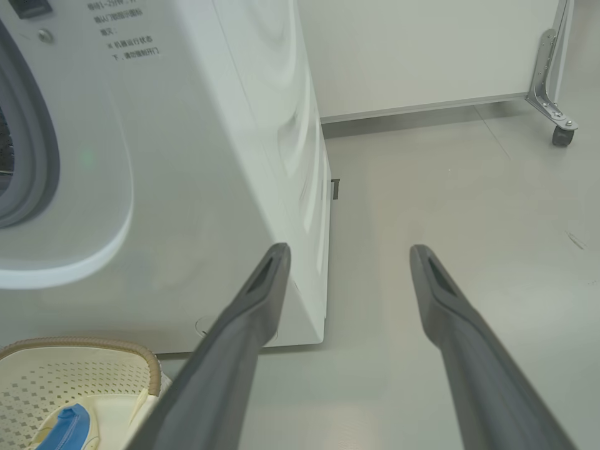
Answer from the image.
Point (39, 328) has a depth from the camera of 0.460 m.
The segment joining the grey gasket at pixel (37, 144) and point (491, 304) has a length of 0.592 m.
Between the grey gasket at pixel (37, 144) and the caster at pixel (559, 136), the object deeper in the scene is the caster.
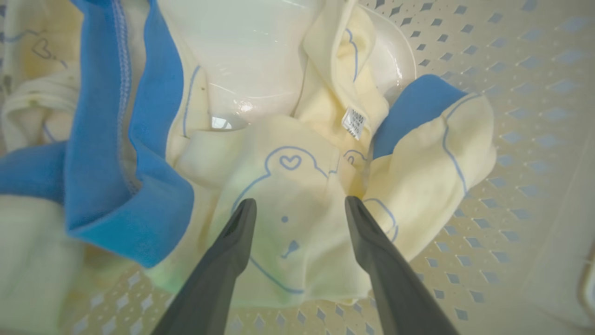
Point (397, 30) has a depth from the camera of 0.190 m.
The segment joining point (398, 44) and point (420, 26) has a length of 0.023 m.
Between point (56, 31) and point (420, 26), the object deeper in the scene is point (420, 26).
